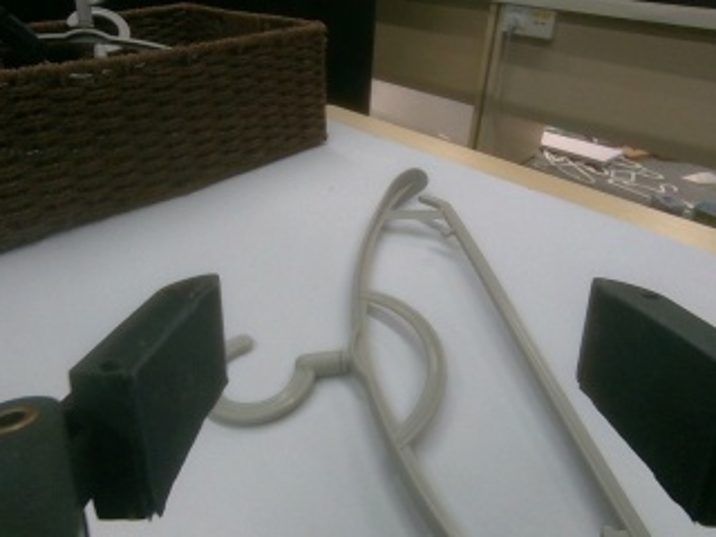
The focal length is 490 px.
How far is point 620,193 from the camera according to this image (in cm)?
191.8

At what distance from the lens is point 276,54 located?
0.455 metres

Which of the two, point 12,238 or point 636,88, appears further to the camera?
point 636,88

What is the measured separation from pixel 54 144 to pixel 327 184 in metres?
0.223

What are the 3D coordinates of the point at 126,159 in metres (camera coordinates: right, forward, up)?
(-0.187, 0.390, 0.088)

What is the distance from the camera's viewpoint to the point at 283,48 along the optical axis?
0.458 m

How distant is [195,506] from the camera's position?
0.203 metres

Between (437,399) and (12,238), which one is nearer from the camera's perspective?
(437,399)

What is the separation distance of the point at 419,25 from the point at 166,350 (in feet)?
6.580

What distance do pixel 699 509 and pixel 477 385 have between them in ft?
0.636

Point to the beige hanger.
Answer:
(361, 354)

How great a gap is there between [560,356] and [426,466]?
0.369ft

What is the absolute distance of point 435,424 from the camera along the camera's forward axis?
0.241m

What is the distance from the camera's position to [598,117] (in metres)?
1.541

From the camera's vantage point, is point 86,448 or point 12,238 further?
point 12,238

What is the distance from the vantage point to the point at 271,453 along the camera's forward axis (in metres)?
0.225

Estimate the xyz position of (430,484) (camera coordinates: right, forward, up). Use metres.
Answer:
(0.032, 0.214, -0.096)

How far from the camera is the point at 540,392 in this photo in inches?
10.22
